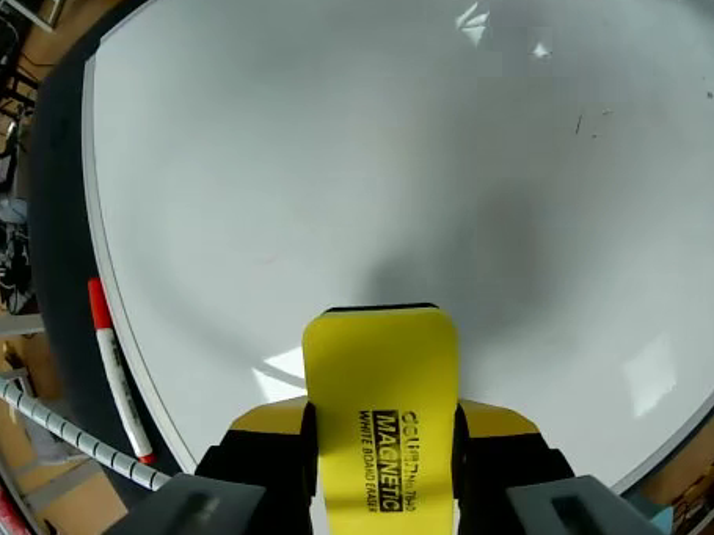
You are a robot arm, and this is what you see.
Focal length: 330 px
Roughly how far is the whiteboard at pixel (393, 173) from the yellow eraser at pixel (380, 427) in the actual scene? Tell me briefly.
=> About 13.0cm.
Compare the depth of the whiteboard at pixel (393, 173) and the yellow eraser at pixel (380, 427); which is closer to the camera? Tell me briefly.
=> the yellow eraser
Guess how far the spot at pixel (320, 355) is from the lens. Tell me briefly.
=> Close to 9.8cm.
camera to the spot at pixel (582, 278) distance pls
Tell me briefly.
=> Close to 16.1cm.
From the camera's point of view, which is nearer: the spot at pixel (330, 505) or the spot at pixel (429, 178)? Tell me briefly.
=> Should be the spot at pixel (330, 505).
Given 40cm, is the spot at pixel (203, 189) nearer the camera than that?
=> Yes
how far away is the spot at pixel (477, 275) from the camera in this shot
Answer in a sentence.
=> The spot at pixel (477, 275) sits about 16.8cm away.
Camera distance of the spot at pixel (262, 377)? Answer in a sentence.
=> It's roughly 17.8cm from the lens.
